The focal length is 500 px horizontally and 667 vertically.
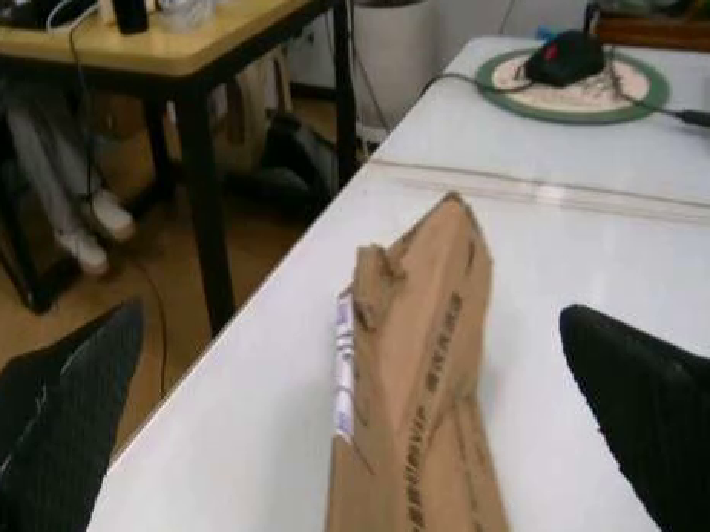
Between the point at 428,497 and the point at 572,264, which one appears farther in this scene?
the point at 572,264

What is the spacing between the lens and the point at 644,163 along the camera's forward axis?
508 millimetres

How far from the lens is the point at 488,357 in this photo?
0.33 m

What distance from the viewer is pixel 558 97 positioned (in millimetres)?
620

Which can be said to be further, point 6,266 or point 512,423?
point 6,266

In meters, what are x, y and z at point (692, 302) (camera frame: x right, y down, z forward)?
(0.231, 0.020, 0.366)

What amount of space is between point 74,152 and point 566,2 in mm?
2037

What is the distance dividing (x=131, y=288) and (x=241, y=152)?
0.74 meters

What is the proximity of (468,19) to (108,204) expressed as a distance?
1757 millimetres

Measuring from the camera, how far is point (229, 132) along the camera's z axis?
2.37m

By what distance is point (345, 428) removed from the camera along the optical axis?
0.624ft

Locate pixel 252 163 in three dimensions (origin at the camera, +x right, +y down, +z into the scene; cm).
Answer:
(-45.3, -33.7, 216.9)

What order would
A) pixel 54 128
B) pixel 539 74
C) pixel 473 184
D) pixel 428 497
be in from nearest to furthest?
pixel 428 497
pixel 473 184
pixel 539 74
pixel 54 128

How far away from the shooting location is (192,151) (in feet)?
3.35

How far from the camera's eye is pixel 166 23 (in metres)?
1.08

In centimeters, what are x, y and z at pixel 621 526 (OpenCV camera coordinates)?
(13.1, 9.7, 25.3)

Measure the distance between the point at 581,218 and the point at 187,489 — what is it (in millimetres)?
357

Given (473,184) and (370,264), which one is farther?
(473,184)

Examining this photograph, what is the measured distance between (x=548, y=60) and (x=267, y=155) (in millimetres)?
1432

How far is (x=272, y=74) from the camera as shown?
226.7 cm

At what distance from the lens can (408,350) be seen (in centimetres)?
25.0

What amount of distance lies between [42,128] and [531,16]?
2.03 meters

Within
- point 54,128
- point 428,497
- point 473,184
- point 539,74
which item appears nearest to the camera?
point 428,497
